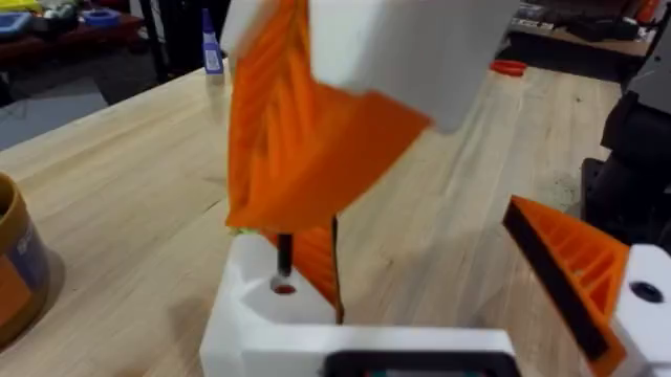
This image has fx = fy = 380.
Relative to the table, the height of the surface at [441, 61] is 0.27 meters.
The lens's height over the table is 0.29 meters.
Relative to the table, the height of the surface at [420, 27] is 0.27 meters.
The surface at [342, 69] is 0.27 meters above the table.
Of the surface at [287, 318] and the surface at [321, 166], the surface at [287, 318] is lower.
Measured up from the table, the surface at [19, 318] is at 0.02 meters.
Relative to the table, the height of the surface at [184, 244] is 0.00 meters.
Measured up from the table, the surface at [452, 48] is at 0.27 meters.
